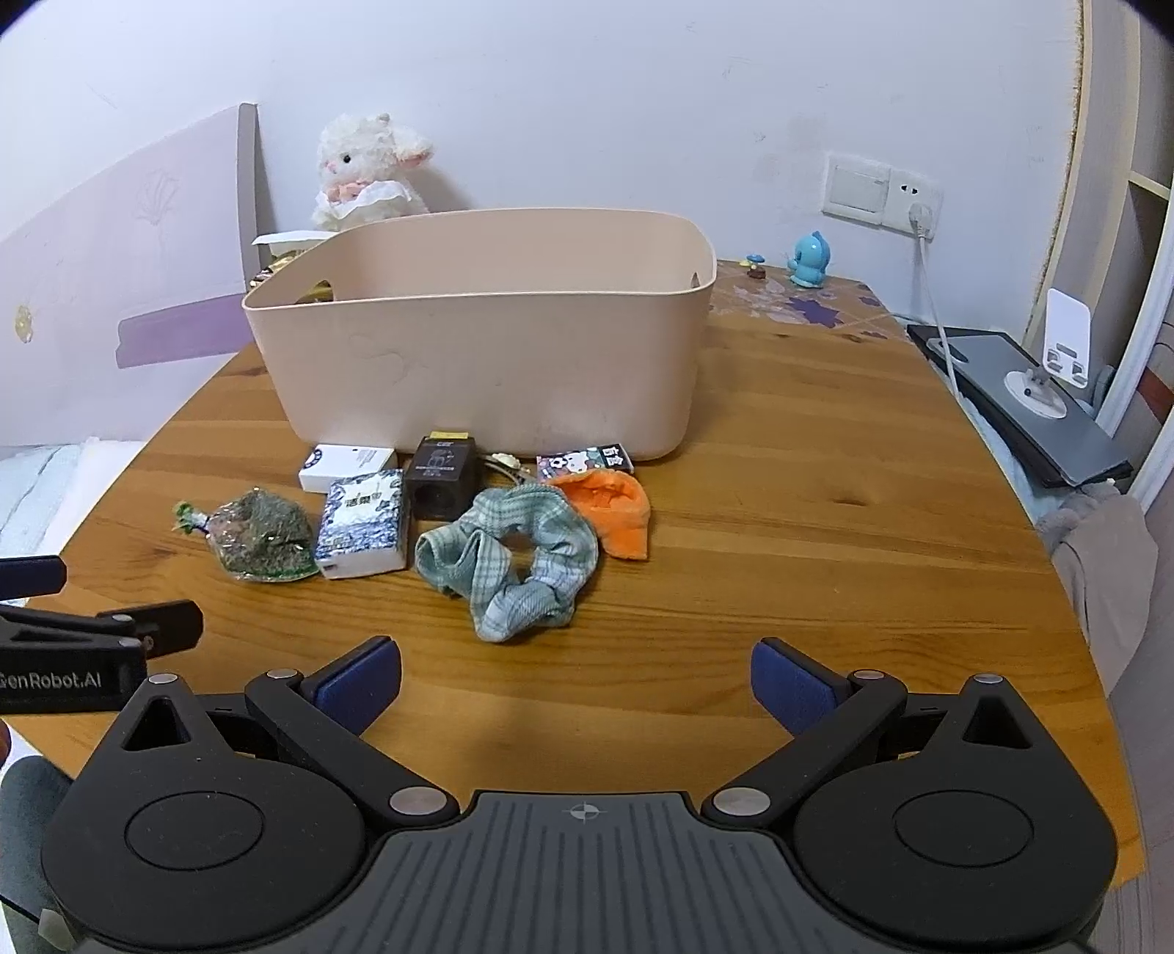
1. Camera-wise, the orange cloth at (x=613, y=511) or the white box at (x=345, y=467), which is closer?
The orange cloth.
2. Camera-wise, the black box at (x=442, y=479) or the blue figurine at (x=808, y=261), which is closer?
The black box.
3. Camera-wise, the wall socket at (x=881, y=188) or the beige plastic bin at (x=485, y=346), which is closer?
The beige plastic bin.
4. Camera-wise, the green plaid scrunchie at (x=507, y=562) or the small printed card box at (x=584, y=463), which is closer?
The green plaid scrunchie.
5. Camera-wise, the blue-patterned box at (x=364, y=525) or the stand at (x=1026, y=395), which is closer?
The blue-patterned box.
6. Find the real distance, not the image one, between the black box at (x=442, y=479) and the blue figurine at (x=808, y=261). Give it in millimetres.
527 mm.
